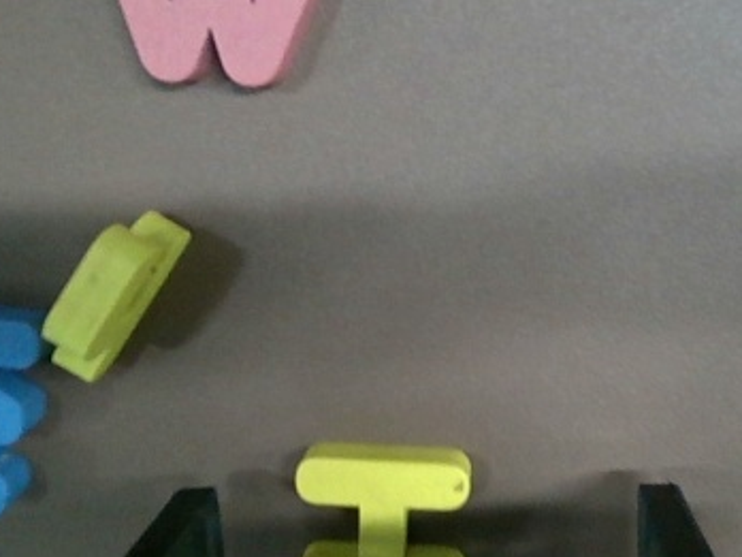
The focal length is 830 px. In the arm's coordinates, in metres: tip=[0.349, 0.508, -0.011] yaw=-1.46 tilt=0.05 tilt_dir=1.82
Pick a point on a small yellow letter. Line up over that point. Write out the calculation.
Small yellow letter: pixel (116, 293)
Going straight down, the gripper lands at: (430, 506)
Error right in the picture ≈ -0.047 m
Error up in the picture ≈ 0.049 m
Picture right, in the arm's axes = (cos(yaw), sin(yaw)) = (cos(-1.46), sin(-1.46)) = (0.111, -0.994)
Picture up, in the arm's axes = (-sin(yaw), cos(yaw)) = (0.994, 0.111)
Move = error right * picture right + error up * picture up = -0.047 * (0.111, -0.994) + 0.049 * (0.994, 0.111) = (0.043, 0.052) m
New position = tip + move = (0.349, 0.508) + (0.043, 0.052) = (0.392, 0.560) m
Distance to move = sqrt(0.043^2 + 0.052^2) = 0.067 m
Lined up to begin with (within 0.02 m)? 0.067 >= 0.02, so no
